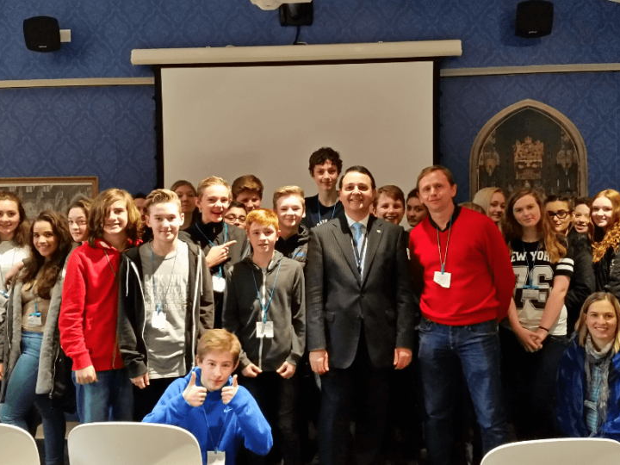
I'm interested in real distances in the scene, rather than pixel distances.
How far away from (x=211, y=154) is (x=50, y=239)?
7.03 ft

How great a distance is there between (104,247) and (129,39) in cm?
285

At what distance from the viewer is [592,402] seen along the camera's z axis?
289 cm

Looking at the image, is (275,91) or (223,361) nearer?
(223,361)

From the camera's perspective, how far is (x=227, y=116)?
16.4ft

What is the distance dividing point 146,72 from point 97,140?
0.70 metres

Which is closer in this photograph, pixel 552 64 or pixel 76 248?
pixel 76 248

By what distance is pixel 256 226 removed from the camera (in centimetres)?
278

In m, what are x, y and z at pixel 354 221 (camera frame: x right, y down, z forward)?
(0.21, -0.05, 2.95)

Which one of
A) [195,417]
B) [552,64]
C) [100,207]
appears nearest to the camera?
[195,417]

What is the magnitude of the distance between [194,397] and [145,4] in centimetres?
385

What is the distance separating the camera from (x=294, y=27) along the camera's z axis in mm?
4980

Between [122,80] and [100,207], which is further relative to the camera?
[122,80]

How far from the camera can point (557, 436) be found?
10.7 feet

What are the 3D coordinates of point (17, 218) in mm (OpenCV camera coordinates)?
(-1650, -80, 3436)

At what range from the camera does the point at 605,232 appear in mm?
3566

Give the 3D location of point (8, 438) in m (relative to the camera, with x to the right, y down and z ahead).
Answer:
(-0.87, 0.59, 1.76)

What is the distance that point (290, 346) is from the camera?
9.23 ft

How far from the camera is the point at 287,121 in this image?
4984 mm

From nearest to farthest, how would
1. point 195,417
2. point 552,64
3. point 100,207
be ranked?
point 195,417 < point 100,207 < point 552,64

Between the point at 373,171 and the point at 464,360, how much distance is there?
2378 mm

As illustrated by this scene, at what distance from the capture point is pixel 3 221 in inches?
133

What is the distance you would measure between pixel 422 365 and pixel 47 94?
393 cm
